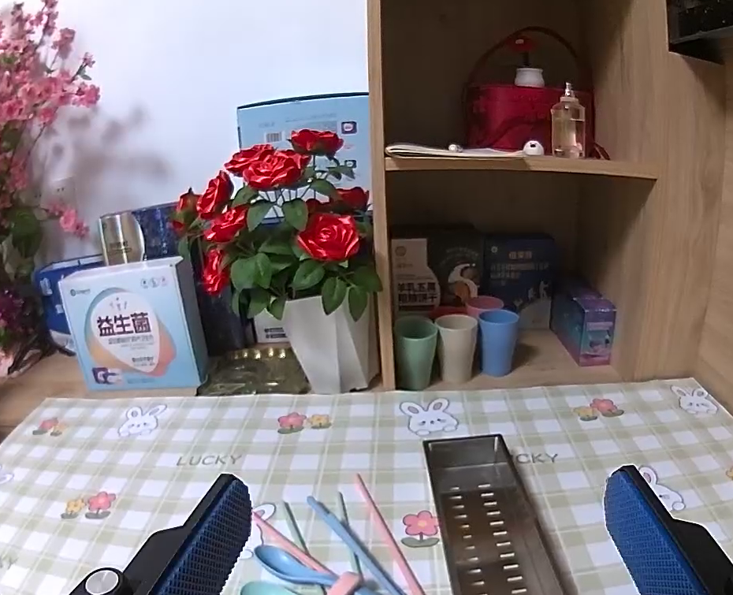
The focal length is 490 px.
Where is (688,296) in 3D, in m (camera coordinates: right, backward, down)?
(0.523, -0.675, -0.014)

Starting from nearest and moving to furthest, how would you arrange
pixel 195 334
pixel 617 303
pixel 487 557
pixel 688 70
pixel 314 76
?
1. pixel 487 557
2. pixel 688 70
3. pixel 617 303
4. pixel 195 334
5. pixel 314 76

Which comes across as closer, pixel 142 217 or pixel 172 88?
pixel 142 217

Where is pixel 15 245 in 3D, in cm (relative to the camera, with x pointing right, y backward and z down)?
(-95.3, -106.3, -16.9)

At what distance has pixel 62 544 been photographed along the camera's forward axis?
443 mm

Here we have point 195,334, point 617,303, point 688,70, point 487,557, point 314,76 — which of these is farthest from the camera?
point 314,76

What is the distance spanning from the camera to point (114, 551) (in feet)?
1.45

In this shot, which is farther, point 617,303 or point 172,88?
point 172,88

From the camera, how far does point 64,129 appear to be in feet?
3.31

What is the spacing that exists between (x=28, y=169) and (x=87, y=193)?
22.7 centimetres

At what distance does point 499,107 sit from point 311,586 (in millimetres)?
794

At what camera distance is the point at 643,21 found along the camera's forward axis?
1.928 ft

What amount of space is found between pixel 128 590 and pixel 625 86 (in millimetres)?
884

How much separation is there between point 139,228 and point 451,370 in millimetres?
660

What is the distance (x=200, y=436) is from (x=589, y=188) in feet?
2.76

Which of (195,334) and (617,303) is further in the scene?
(195,334)

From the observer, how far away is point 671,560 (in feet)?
0.22

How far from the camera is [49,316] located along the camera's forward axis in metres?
1.06

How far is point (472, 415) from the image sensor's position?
2.203 ft

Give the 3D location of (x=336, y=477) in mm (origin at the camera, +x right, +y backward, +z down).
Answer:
(-39, -563, 216)

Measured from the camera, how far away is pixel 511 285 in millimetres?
978

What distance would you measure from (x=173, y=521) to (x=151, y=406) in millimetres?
304

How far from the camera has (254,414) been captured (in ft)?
2.34
